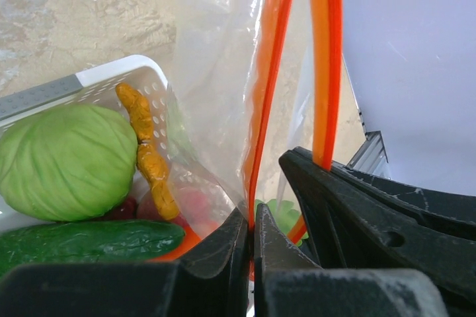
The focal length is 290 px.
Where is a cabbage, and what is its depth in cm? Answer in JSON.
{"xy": [65, 151], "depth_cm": 19.5}
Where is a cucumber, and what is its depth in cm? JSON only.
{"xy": [121, 240], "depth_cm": 20.7}
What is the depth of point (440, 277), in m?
0.095
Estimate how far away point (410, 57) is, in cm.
62.0
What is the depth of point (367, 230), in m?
0.117
